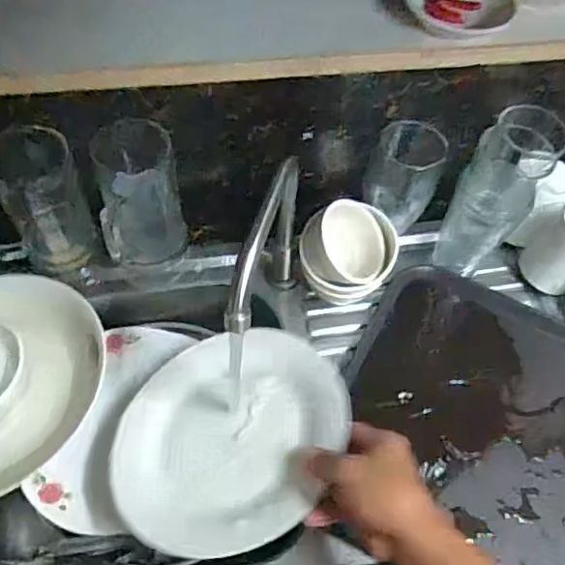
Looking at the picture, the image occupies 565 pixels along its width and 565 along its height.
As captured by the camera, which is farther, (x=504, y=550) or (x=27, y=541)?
(x=27, y=541)

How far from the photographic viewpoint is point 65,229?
64.4 centimetres

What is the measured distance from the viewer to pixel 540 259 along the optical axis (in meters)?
0.73

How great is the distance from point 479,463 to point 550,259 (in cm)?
27.3

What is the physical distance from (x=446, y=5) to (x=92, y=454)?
0.58 meters

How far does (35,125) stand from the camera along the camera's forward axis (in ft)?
1.90

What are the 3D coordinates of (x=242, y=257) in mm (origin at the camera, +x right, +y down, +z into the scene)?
(-33, -20, 466)

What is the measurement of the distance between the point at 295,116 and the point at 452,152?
0.19 meters

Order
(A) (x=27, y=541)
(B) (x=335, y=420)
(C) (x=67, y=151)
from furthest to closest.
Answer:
(A) (x=27, y=541) > (C) (x=67, y=151) > (B) (x=335, y=420)

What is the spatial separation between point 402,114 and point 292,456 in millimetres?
411

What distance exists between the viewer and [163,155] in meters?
0.61

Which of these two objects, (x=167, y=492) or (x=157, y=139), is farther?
(x=157, y=139)

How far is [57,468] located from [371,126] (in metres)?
0.54

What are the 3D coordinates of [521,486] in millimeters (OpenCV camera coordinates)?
(256, 218, 608)

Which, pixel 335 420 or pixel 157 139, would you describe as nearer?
pixel 335 420

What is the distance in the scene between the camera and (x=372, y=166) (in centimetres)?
71.6

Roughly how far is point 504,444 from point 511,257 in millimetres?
254

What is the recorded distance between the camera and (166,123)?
605 mm

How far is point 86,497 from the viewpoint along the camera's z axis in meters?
0.64

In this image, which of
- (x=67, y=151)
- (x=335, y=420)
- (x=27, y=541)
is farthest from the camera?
(x=27, y=541)

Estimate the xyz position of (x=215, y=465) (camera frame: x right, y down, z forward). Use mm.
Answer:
(-67, 182, 565)

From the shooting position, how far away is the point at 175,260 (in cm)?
73.2

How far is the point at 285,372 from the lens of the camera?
607 mm
